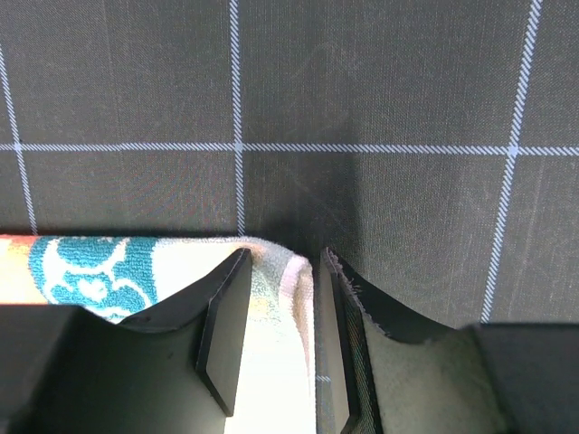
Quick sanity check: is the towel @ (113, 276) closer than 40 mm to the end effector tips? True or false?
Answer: False
